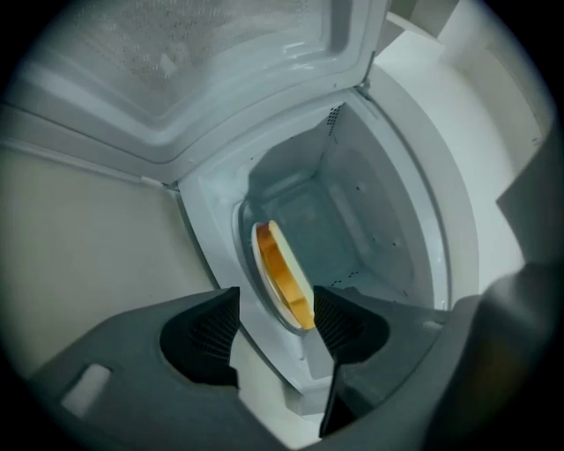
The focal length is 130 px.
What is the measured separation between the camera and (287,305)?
0.13 m

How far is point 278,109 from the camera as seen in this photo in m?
0.10

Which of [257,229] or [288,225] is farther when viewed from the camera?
[288,225]

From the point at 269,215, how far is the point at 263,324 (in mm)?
295

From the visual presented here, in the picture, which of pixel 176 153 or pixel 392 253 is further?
pixel 392 253

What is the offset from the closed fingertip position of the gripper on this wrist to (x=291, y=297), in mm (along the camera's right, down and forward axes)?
(3, 24, 20)

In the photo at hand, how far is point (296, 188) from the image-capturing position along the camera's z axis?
0.37 meters

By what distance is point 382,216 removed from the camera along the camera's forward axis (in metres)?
0.18

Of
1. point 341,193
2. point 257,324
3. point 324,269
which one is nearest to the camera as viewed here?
point 257,324

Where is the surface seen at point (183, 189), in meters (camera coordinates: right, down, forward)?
(-0.103, -0.037, 0.120)

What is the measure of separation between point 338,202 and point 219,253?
30.2 centimetres

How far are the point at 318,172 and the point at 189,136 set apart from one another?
0.30m

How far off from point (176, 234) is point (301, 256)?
0.32 m

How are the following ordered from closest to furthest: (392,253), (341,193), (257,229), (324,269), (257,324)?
1. (257,324)
2. (257,229)
3. (392,253)
4. (341,193)
5. (324,269)

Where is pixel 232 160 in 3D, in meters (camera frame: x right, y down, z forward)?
(-0.052, -0.069, 0.130)

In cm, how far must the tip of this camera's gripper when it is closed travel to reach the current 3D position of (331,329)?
4.9

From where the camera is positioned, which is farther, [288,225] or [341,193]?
[288,225]

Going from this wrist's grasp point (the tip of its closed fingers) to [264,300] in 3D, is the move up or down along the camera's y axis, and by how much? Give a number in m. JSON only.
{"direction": "down", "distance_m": 0.024}

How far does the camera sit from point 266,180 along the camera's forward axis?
0.28 meters

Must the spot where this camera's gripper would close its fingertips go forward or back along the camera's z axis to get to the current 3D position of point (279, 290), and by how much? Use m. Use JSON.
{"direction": "forward", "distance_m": 0.021}

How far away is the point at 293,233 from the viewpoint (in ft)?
1.25

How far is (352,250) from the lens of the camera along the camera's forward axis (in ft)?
1.16

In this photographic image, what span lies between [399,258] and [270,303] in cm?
21.3

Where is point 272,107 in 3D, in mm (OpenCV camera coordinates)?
(-7, -102, 94)

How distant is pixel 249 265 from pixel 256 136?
0.13 meters

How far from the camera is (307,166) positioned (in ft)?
0.94

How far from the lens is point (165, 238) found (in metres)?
0.10
